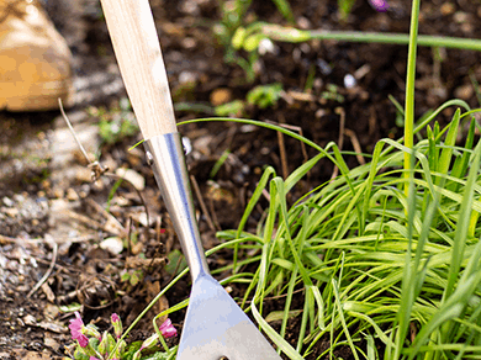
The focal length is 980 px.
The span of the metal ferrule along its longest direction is 5 in.
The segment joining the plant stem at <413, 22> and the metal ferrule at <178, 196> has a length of 10 in.
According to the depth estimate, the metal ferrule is 34 in from the camera.
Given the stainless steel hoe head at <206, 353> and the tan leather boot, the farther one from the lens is the tan leather boot.
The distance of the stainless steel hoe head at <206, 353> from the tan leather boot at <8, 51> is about 22 in.
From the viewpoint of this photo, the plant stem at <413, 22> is 31 in away.
